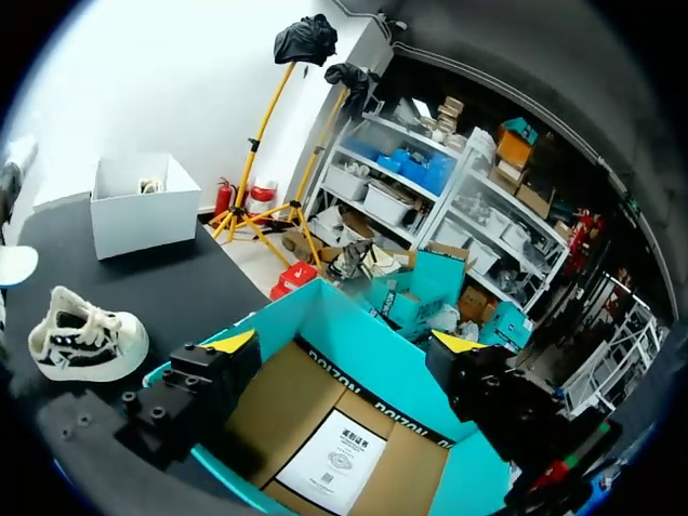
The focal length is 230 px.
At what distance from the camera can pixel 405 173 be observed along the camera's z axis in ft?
6.08

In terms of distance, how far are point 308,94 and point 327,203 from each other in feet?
4.16

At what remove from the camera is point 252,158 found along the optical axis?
1285 millimetres

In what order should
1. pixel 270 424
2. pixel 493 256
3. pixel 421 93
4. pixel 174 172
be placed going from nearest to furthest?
pixel 270 424, pixel 174 172, pixel 493 256, pixel 421 93

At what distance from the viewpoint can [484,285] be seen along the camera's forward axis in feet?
5.50

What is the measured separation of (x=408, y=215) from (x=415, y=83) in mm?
1670

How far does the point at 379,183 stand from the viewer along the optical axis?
202.8 centimetres

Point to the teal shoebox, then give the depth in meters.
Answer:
[323,425], 0.285 meters

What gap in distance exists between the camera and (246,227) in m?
2.11

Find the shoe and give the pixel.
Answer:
(88, 339)

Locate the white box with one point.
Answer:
(144, 204)

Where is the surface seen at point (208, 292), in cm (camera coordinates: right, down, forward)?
(-28.4, 7.3, 41.3)

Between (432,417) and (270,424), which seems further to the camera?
(432,417)

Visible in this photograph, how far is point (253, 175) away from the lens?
2089 millimetres

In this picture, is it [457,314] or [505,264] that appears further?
[505,264]

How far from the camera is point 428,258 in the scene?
5.029 ft

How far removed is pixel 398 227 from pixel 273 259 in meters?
1.14

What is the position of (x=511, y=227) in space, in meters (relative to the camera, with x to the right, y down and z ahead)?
(1.396, -0.249, 1.517)

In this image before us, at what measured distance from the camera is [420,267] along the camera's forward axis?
1.59 m

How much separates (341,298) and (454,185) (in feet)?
5.63
